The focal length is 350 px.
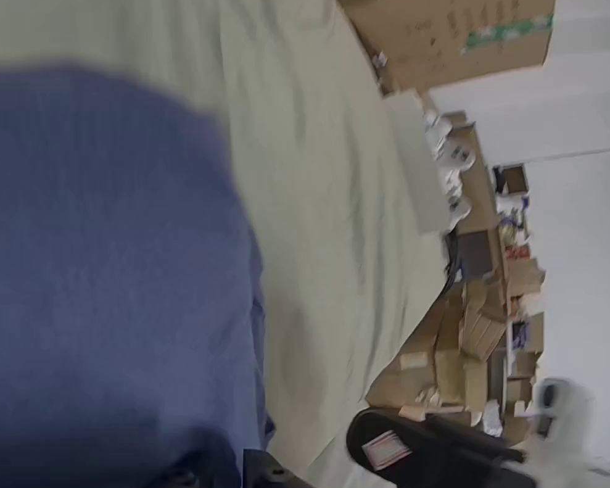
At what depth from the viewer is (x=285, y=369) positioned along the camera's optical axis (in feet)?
0.571

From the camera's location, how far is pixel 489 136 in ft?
8.025

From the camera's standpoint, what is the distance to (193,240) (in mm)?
130

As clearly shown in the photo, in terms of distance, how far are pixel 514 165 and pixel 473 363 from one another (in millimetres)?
1901

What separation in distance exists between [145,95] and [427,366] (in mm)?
1307

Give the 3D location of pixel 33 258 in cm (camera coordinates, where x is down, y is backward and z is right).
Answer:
(0.1, -7.6, -7.3)

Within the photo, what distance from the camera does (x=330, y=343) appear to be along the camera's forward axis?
0.748 ft

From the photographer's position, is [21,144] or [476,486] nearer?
[21,144]

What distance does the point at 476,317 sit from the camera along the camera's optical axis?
4.104ft

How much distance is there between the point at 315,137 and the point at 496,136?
271.5cm

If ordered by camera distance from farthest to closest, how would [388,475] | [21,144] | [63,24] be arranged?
1. [388,475]
2. [63,24]
3. [21,144]

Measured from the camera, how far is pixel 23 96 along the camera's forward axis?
0.080 metres

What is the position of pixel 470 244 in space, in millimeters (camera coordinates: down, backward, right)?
(-33, -2021, 1008)

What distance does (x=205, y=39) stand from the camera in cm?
17.5

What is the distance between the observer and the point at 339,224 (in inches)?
11.06

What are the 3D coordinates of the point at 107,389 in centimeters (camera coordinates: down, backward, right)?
(4.3, -8.6, -5.8)

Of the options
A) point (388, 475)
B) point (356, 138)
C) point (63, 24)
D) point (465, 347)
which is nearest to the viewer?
point (63, 24)

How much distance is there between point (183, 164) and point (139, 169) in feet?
0.075

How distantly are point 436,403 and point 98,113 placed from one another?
1385 millimetres

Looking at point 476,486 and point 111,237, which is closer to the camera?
point 111,237

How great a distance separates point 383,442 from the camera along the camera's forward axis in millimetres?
168

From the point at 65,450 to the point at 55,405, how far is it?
14 mm
